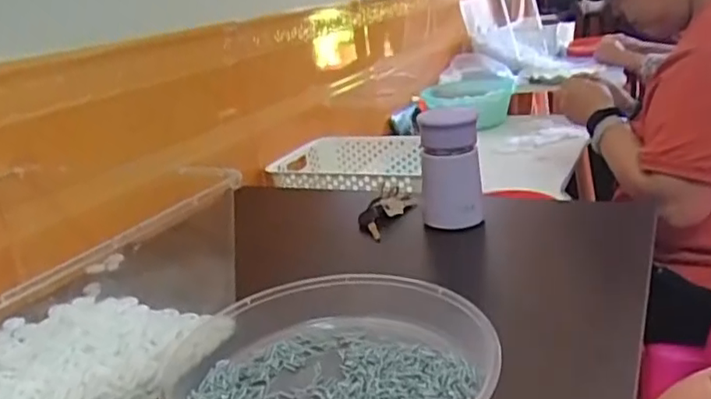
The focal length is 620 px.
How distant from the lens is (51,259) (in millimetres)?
701

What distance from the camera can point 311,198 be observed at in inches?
38.68

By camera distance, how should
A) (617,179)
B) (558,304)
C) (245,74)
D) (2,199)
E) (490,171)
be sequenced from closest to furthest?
(2,199) < (558,304) < (617,179) < (245,74) < (490,171)

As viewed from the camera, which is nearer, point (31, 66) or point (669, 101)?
point (31, 66)

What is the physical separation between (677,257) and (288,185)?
627mm

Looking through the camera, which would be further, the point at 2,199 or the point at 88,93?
the point at 88,93

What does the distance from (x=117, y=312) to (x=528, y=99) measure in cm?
141.2

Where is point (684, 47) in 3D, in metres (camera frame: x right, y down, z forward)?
(0.479, -0.221, 0.902)

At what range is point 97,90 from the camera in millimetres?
802

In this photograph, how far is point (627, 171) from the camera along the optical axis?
1.056 meters

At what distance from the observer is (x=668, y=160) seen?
873 mm

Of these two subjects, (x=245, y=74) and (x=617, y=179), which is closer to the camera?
(x=617, y=179)

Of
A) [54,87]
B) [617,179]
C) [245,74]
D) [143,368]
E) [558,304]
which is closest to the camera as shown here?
[143,368]

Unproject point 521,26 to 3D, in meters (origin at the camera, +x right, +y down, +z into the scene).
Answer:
(0.692, -0.721, 2.577)

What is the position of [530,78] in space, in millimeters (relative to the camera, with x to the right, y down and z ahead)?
(522, -362, 1849)

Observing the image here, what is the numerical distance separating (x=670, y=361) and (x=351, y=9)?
936mm

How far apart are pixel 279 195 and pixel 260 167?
11.1cm

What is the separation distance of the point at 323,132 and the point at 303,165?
61.6cm

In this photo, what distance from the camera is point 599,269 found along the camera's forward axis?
81.5cm

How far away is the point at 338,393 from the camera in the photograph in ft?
1.469

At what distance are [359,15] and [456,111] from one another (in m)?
0.819

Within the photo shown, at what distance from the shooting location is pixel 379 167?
1.212 metres

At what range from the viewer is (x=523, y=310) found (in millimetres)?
831
